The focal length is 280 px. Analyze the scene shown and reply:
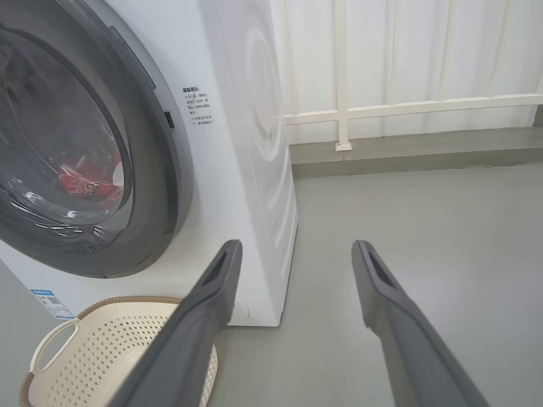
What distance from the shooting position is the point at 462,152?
111.0 centimetres

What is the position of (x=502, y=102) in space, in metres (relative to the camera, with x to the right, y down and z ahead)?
(0.957, -0.422, 1.106)

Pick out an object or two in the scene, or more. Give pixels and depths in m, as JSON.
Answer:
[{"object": "white railing", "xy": [435, 104], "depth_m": 1.180}]

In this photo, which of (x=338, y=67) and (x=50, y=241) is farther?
(x=338, y=67)

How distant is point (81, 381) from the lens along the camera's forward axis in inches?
21.02

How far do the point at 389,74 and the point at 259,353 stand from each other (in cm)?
119.8

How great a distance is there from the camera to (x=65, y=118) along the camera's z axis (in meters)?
0.53

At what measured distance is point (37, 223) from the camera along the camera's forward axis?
0.52m

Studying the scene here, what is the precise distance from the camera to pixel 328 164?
4.109ft

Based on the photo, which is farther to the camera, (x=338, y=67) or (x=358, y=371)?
(x=338, y=67)

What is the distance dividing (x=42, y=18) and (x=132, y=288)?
0.47m

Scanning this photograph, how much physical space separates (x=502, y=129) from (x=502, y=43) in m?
0.42

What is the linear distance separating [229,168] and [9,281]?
1081 millimetres

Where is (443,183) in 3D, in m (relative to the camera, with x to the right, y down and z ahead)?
(0.675, -0.078, 1.056)

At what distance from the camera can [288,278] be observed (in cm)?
75.3

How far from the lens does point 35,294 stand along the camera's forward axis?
676 millimetres

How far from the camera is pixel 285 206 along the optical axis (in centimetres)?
74.0

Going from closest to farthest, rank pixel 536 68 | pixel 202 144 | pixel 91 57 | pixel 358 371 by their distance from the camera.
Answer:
pixel 91 57, pixel 202 144, pixel 358 371, pixel 536 68
